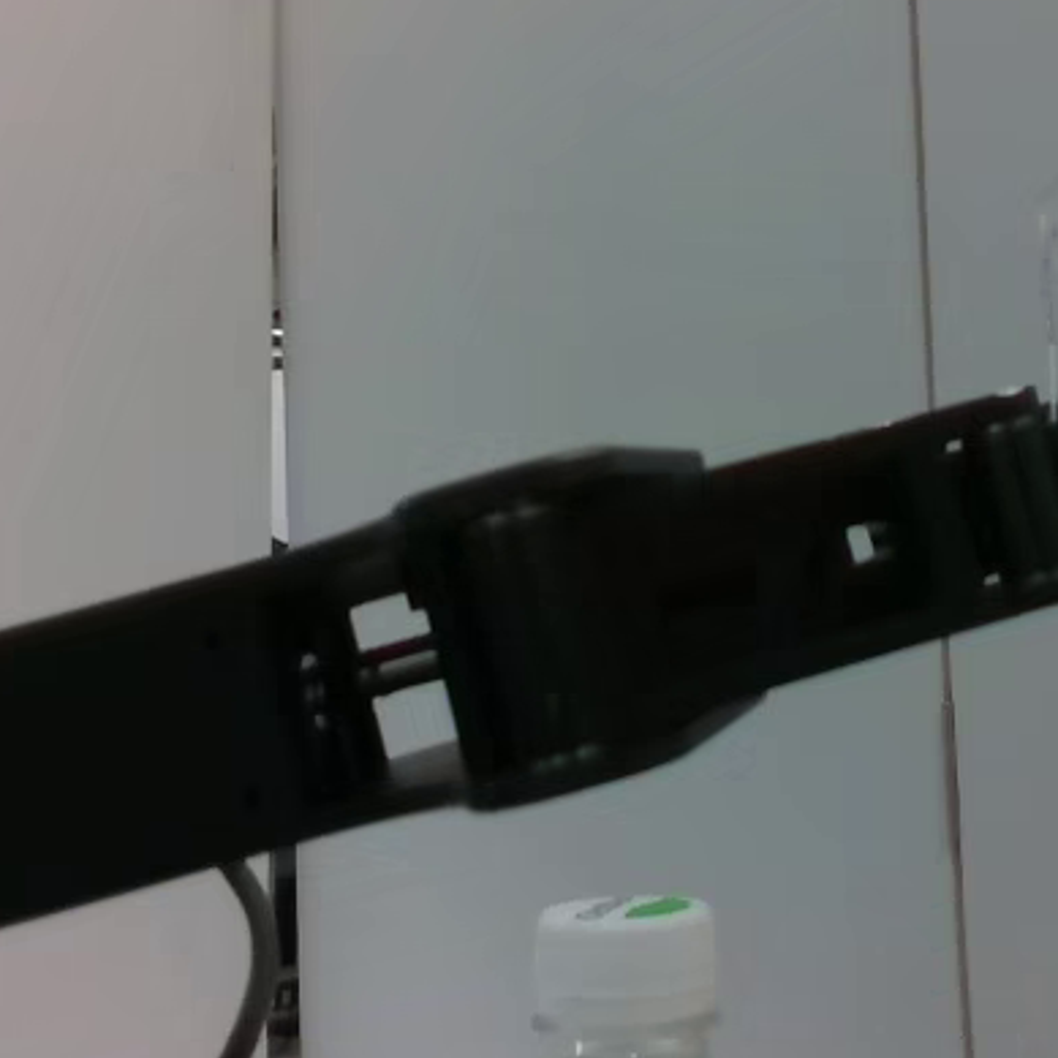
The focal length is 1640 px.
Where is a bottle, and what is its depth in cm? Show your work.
Location: (621, 964)
Endpoints: (539, 1011), (713, 1011)
Apparent size = 713 - 539 = 174 px
True size ≈ 3.1 cm
Distance from the camera = focal length × true size / apparent size = 1640 × 3.1 / 174 = 29.2 cm
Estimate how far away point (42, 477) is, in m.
0.765
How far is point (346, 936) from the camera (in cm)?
80.1
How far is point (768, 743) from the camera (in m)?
0.606
